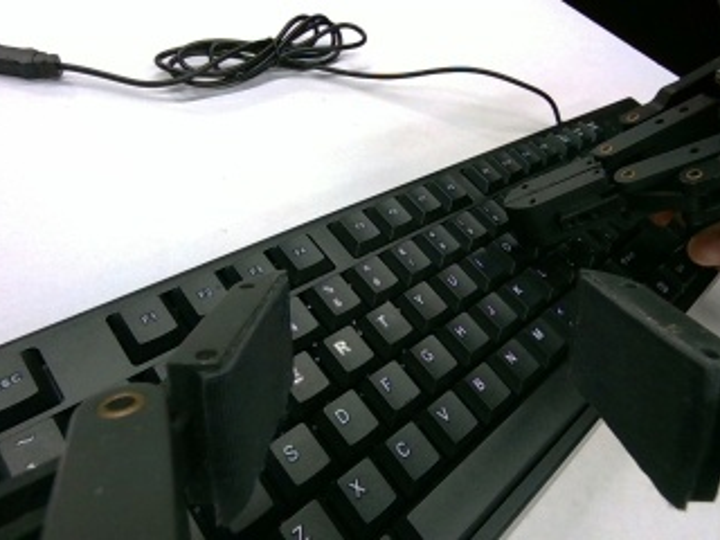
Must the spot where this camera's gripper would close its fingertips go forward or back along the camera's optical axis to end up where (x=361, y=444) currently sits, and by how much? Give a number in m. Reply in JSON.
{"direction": "forward", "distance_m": 0.034}

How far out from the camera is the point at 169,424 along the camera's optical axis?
0.07 m

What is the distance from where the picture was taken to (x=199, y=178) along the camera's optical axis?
0.23 meters

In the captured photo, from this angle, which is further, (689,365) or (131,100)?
(131,100)

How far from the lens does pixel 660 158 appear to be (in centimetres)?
17.9

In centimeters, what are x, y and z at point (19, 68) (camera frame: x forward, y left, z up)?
(23.8, 15.8, 9.4)

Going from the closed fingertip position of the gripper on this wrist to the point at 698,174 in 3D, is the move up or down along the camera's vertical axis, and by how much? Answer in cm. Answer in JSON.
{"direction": "up", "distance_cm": 4.1}

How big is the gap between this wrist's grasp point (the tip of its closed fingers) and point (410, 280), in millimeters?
78

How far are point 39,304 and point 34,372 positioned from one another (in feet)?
0.14

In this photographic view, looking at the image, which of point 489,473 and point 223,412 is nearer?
point 223,412

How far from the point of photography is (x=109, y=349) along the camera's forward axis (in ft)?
0.48

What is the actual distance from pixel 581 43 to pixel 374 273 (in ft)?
1.36

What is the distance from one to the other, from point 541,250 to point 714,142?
0.08 metres

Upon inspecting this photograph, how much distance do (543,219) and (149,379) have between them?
6.14 inches

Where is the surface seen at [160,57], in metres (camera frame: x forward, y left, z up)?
(0.261, 0.103, 0.111)

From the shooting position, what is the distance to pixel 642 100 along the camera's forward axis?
0.41m

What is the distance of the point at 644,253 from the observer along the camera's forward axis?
0.24 m

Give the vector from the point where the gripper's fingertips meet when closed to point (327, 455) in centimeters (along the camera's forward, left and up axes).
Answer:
(2.9, 2.7, -4.6)

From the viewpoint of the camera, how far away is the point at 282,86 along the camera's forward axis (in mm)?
290

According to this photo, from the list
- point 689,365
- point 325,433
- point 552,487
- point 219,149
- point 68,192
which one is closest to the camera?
point 689,365

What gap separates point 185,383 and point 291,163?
0.637 ft

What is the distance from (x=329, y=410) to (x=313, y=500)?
26 mm

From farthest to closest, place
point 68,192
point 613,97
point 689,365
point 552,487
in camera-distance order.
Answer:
point 613,97
point 68,192
point 552,487
point 689,365

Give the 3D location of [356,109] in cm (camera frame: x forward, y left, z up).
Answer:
(29.5, 0.2, 9.7)

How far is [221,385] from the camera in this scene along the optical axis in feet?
0.22

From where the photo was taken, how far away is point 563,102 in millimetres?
367

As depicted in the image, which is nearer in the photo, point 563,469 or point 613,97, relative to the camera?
point 563,469
